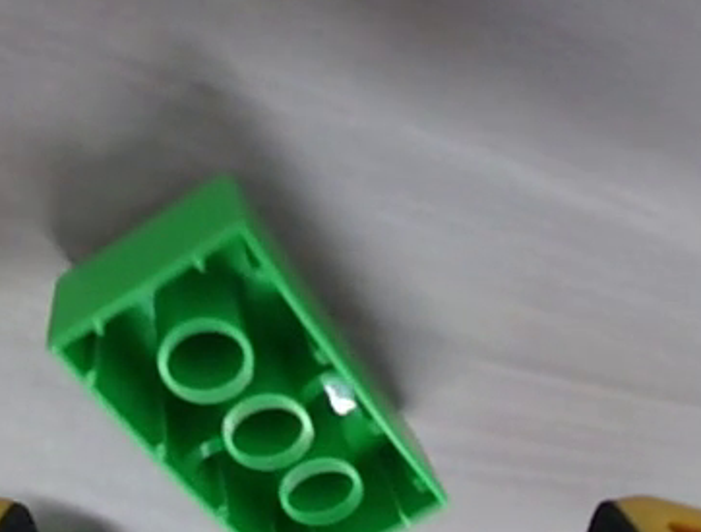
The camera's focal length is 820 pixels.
less depth (the spot at (x=504, y=283) vs the spot at (x=41, y=16)): spot at (x=41, y=16)
distance from camera to the spot at (x=651, y=244) (inches): 6
larger camera distance the back brick located at (x=243, y=378) or the spot at (x=454, y=515): spot at (x=454, y=515)
